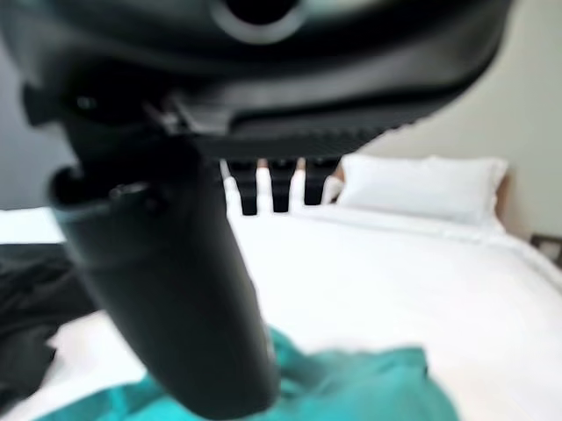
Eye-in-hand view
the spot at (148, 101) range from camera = 5.4 cm
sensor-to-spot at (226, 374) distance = 8.3 cm
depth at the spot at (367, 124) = 6.2 cm
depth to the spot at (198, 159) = 6.6 cm
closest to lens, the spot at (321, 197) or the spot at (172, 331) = the spot at (172, 331)
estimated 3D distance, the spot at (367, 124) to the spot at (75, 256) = 7.5 cm
